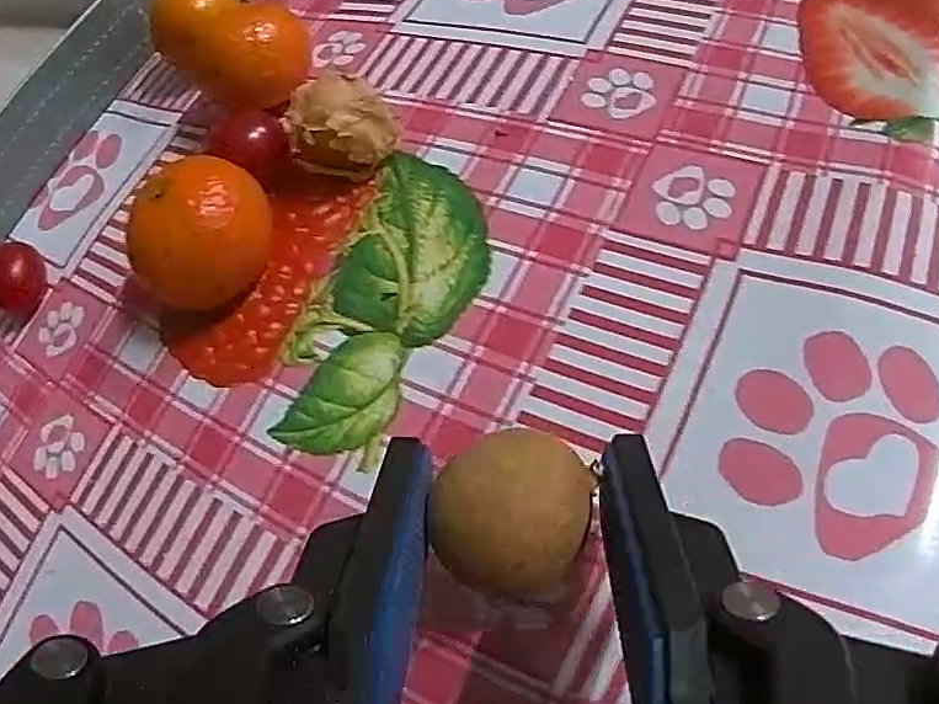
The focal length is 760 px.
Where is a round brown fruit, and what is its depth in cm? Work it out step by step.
Pixel: (513, 507)
Edge pixels: (433, 485), (585, 539)
Span in the image = √((585 − 433)² + (539 − 485)²) = 161 px
Real span ≈ 2.4 cm
Distance = focal length × real span / span in the image = 760 × 2.4 / 161 = 11.3 cm
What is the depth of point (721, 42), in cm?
19.8
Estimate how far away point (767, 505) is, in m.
0.129
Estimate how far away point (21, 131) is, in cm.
22.2
